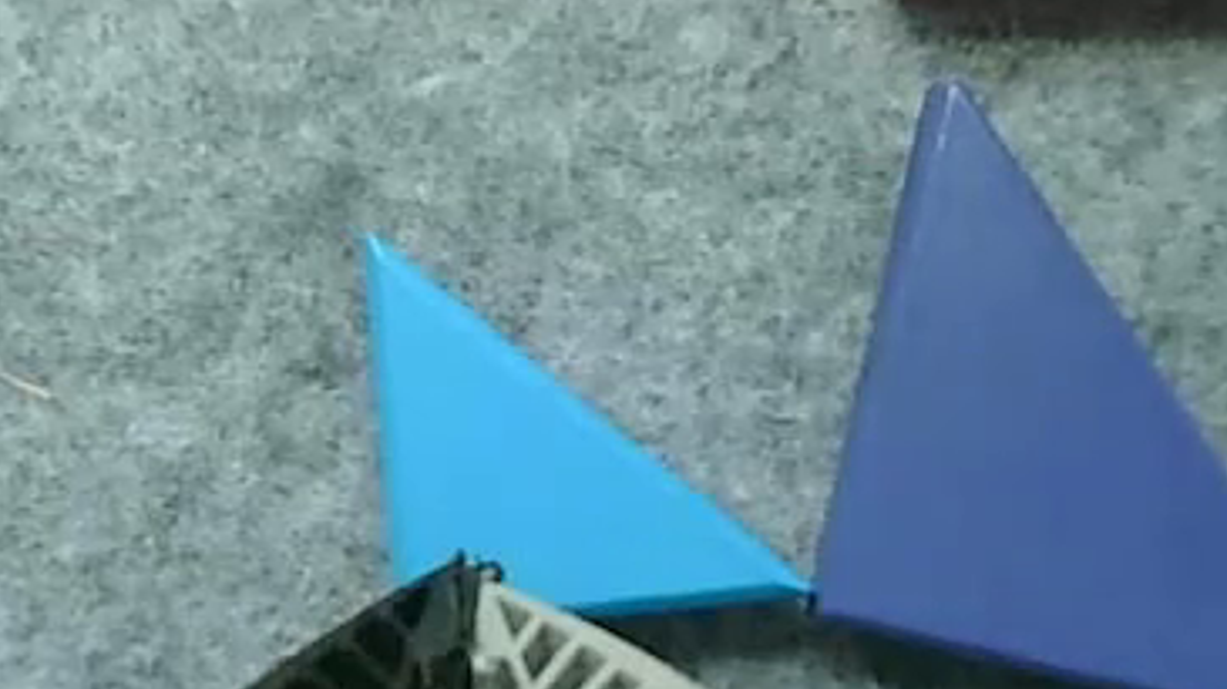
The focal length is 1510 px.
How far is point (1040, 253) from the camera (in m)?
0.124
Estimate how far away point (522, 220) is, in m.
0.137
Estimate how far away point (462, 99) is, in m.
0.138
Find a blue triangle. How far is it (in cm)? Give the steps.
Position in the image: (1037, 512)
Edge pixels: (871, 624), (1185, 410)
Apparent span = √((1185 - 871)² + (624 - 410)²) = 380 px
True span ≈ 3.0 cm
Distance = focal length · true span / apparent span = 1510 · 3.0 / 380 = 11.9 cm
